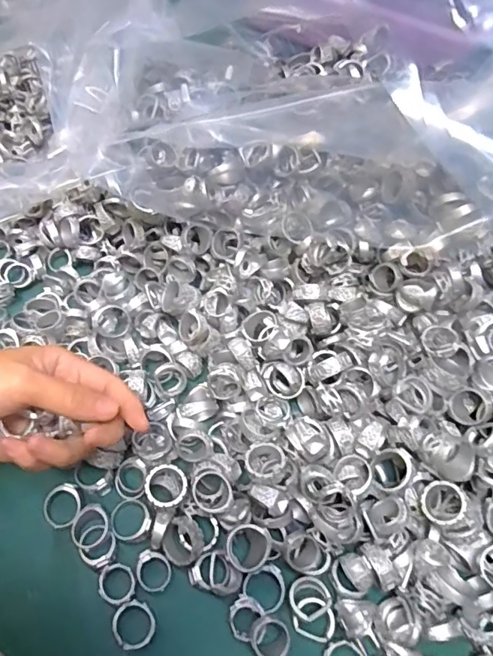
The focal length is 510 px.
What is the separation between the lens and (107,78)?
34.8 cm

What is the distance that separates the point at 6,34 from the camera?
47.3cm

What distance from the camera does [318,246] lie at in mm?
373

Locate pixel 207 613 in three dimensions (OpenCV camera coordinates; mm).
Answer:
(-27, 170, 309)

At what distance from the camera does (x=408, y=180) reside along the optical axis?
0.371m

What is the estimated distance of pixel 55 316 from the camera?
0.363 meters

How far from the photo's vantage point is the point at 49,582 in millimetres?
307

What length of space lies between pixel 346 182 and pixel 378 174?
2.4 cm

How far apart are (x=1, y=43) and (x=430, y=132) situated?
0.424 metres

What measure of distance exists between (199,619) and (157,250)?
26.2 centimetres

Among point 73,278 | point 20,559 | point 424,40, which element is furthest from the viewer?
point 424,40

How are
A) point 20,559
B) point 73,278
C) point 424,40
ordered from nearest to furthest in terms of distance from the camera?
point 20,559 < point 73,278 < point 424,40

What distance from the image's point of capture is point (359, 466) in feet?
1.114

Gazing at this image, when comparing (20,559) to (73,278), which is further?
(73,278)

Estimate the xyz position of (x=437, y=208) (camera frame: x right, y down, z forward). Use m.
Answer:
(0.126, -0.083, 0.361)

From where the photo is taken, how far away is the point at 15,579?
30.3cm

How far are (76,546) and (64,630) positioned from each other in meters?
0.047

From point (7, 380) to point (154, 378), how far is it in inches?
4.66

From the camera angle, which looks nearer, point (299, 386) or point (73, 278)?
point (299, 386)

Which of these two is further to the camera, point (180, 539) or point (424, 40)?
point (424, 40)

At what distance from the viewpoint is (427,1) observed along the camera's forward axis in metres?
0.469

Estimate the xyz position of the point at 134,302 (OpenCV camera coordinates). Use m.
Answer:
(-0.088, -0.020, 0.377)
